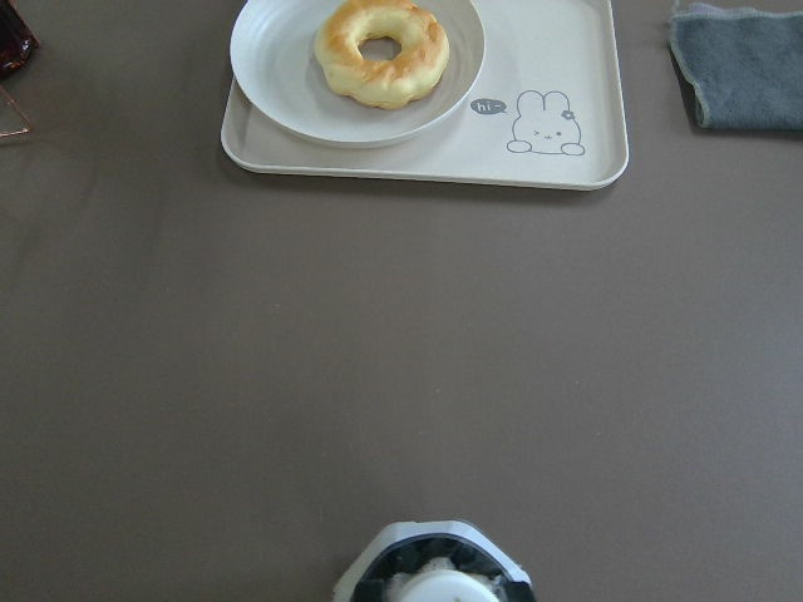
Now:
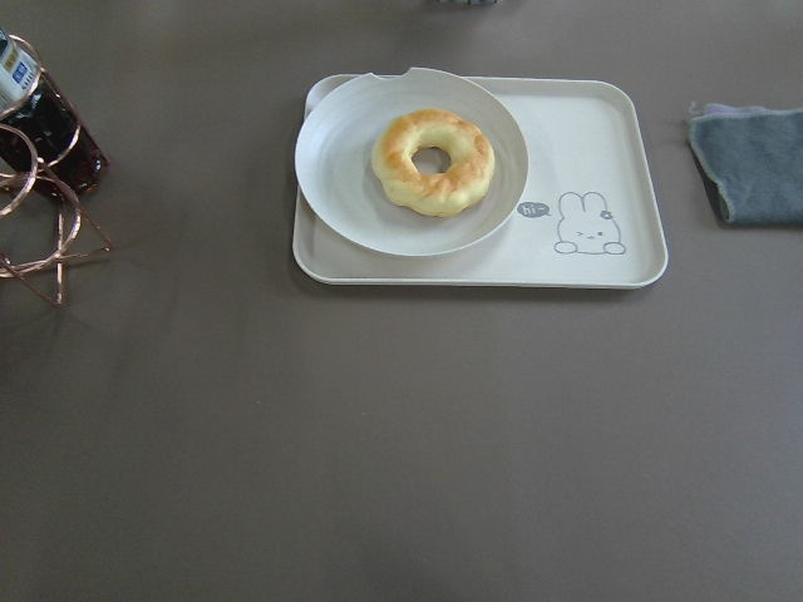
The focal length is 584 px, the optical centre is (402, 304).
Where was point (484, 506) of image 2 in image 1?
[402, 405]
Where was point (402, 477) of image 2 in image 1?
[316, 372]
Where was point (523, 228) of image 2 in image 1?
[475, 125]
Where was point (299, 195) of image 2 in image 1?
[233, 80]
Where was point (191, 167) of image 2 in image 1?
[125, 51]
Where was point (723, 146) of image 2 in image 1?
[704, 47]
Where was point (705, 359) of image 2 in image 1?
[662, 267]
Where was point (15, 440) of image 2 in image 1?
out of view
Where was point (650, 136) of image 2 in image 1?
[626, 36]
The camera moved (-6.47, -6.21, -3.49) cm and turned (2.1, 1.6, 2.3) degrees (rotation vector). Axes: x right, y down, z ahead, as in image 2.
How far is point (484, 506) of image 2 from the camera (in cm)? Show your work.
Match in image 1: (402, 405)
Lens distortion: small
Corrected for the turn = (402, 405) rotated by (-2.1, -1.6, -2.3) degrees = (390, 427)
Shift in x = 390 - 484 = -94 px
Pixels from centre = 390 - 402 = -12 px
Depth = (focal length × move right - pixels from centre × move ahead) / shift = (584 × (-6.47) - (-12) × (-3.49)) / (-94) = (-3778.48 - 41.88) / (-94) = -3820.36 / (-94) = 40.6 cm
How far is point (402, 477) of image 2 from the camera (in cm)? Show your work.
Match in image 1: (316, 372)
Lens distortion: small
Corrected for the turn = (316, 372) rotated by (-2.1, -1.6, -2.3) degrees = (302, 398)
Shift in x = 302 - 402 = -100 px
Pixels from centre = 302 - 402 = -100 px
Depth = (focal length × move right - pixels from centre × move ahead) / shift = (584 × (-6.47) - (-100) × (-3.49)) / (-100) = (-3778.48 - 349) / (-100) = -4127.48 / (-100) = 41.3 cm
